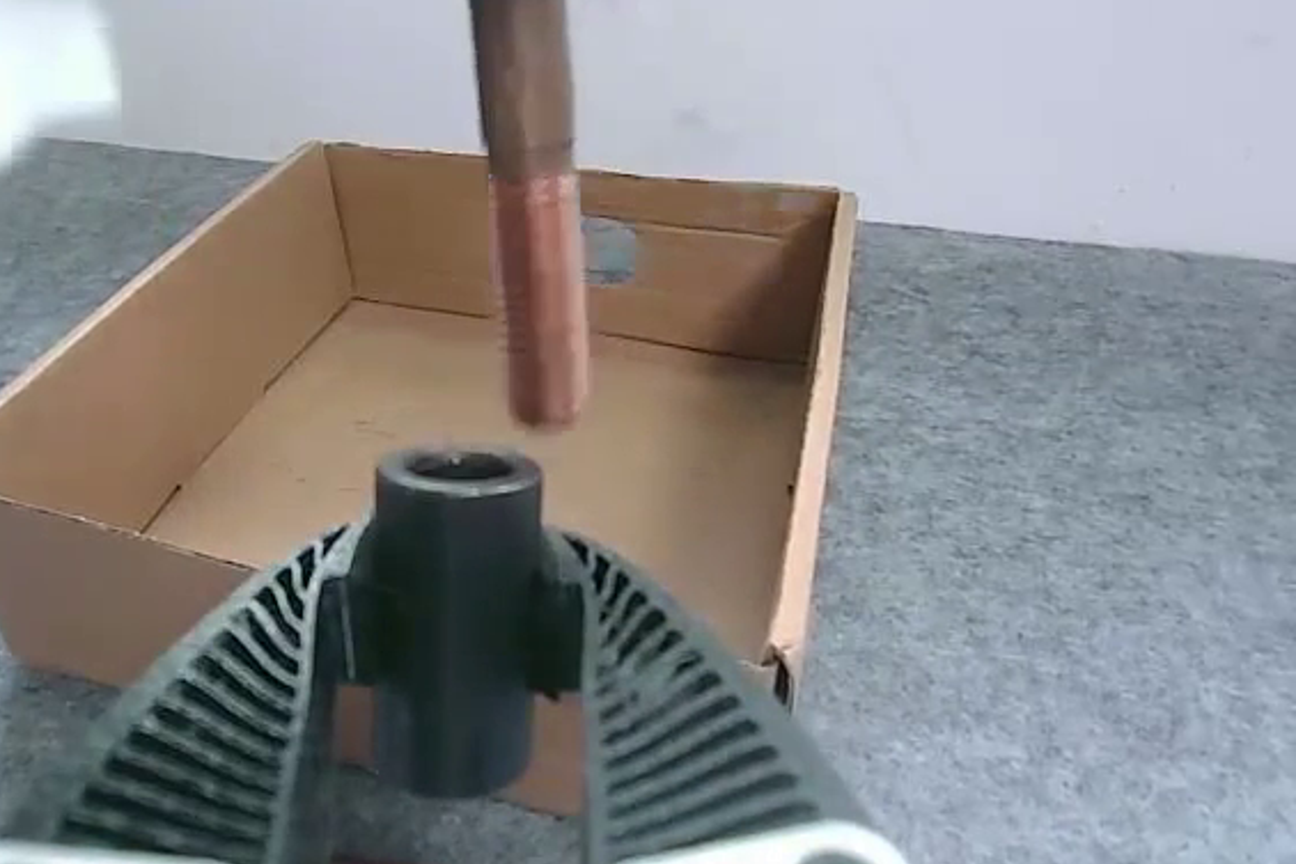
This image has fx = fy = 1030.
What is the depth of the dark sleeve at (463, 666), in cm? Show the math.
Actual size ≈ 3.9 cm
Edges: (463, 450), (463, 796)
Size in pixels = 796 - 450 = 346 px
Depth = focal length · actual size / size in pixels = 1030 · 3.9 / 346 = 11.6 cm
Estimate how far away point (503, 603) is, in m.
0.11
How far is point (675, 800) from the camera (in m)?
0.08
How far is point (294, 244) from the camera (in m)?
0.34
